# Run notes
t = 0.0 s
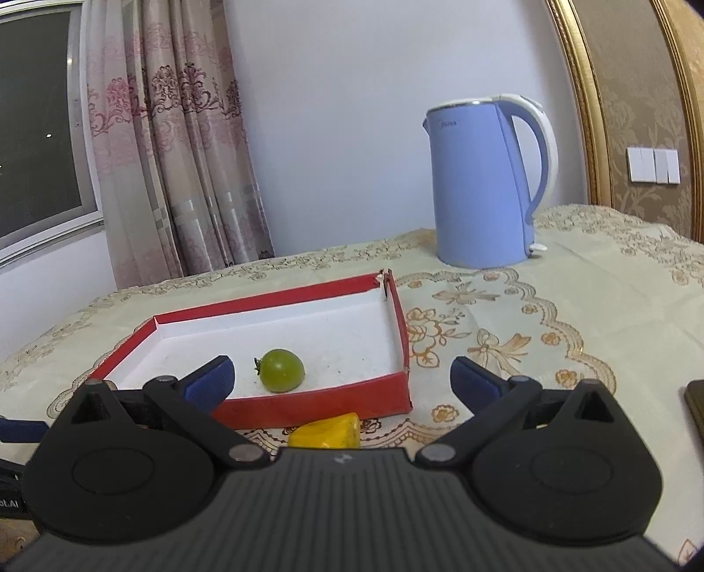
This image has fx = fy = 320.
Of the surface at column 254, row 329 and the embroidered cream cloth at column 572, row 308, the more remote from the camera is the surface at column 254, row 329.
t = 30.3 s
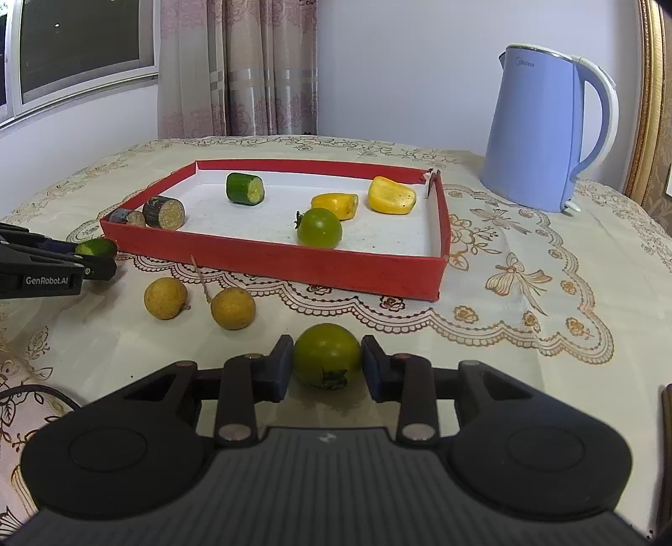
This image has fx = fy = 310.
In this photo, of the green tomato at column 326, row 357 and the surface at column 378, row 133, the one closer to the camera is the green tomato at column 326, row 357.
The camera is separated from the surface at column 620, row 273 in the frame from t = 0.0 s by 297 mm.
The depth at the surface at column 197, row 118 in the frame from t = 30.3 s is 880 mm.
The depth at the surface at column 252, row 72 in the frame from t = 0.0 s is 1198 mm.
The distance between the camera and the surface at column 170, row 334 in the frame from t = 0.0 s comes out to 398 mm.
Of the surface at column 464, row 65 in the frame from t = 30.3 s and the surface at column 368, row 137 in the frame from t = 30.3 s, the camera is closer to the surface at column 464, row 65 in the frame from t = 30.3 s.
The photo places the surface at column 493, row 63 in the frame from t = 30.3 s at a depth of 831 mm.
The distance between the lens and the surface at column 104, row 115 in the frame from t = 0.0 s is 765 mm.
